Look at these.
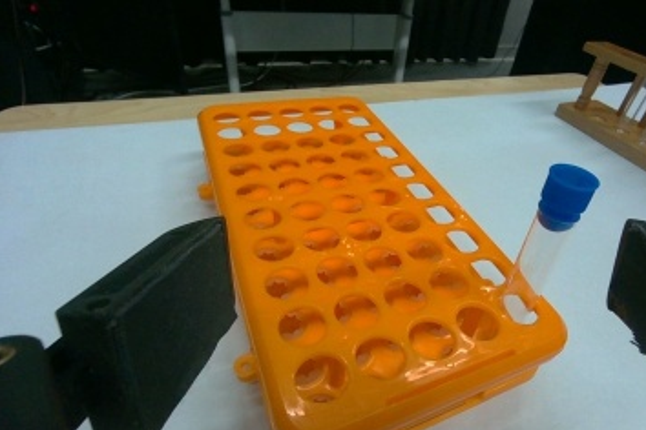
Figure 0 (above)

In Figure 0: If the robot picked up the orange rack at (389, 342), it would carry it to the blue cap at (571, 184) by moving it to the right in the frame.
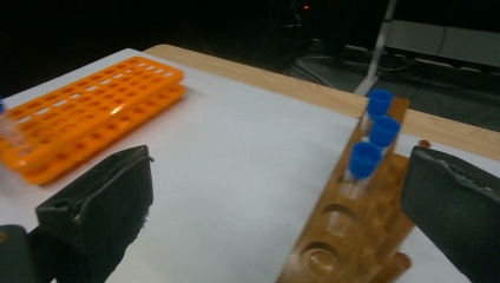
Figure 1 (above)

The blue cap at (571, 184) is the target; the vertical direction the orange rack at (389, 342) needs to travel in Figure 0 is up.
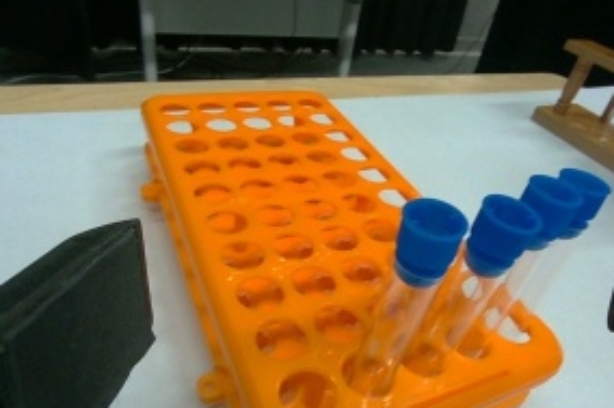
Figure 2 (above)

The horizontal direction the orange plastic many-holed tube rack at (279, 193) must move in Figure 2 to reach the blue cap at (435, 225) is right.
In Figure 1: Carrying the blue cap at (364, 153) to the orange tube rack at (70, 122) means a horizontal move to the left in the frame.
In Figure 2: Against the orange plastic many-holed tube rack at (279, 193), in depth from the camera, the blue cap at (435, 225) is closer.
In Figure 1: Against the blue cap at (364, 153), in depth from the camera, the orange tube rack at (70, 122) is farther.
